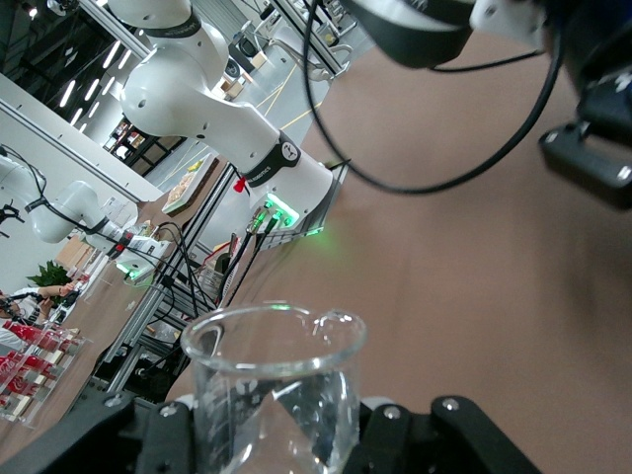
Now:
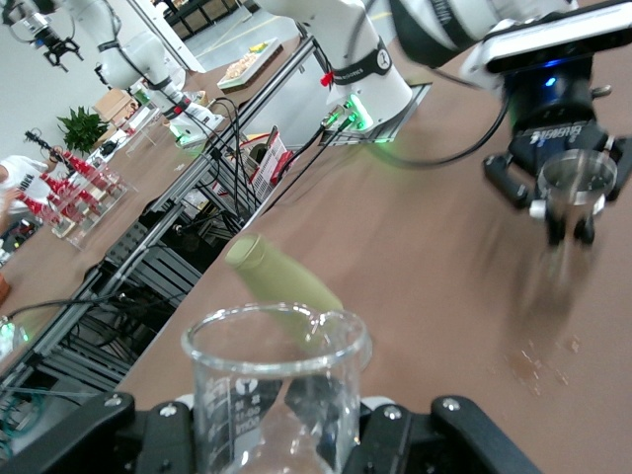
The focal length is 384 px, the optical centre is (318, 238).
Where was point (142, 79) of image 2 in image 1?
[77, 227]
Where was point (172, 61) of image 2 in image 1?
[118, 199]
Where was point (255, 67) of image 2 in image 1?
[194, 185]
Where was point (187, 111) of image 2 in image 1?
[129, 246]
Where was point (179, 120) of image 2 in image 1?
[124, 257]
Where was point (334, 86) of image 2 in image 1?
[250, 189]
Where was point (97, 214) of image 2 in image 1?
[53, 379]
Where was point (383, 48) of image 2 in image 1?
[286, 141]
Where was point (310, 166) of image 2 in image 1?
[248, 277]
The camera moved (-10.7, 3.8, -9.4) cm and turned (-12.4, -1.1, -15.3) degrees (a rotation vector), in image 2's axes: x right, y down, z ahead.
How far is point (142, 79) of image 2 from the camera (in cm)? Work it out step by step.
Same point in image 1: (77, 227)
Lens distortion: small
Corrected for the turn = (77, 227) rotated by (12.4, 1.1, 15.3) degrees = (99, 78)
Parallax in x = 99 - 142 = -43 px
Pixels from centre = 99 - 318 = -219 px
Depth = (focal length · move right - pixels from centre · move ahead) / parallax = (384 · (-10.7) - (-219) · (-9.4)) / (-43) = (-4108.8 - 2058.6) / (-43) = -6167.4 / (-43) = 143.4 cm
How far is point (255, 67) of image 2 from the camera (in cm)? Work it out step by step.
Same point in image 1: (194, 185)
Lens distortion: small
Corrected for the turn = (194, 185) rotated by (12.4, 1.1, 15.3) degrees = (225, 65)
Parallax in x = 225 - 255 = -30 px
Pixels from centre = 225 - 318 = -93 px
Depth = (focal length · move right - pixels from centre · move ahead) / parallax = (384 · (-10.7) - (-93) · (-9.4)) / (-30) = (-4108.8 - 874.2) / (-30) = -4983 / (-30) = 166.1 cm
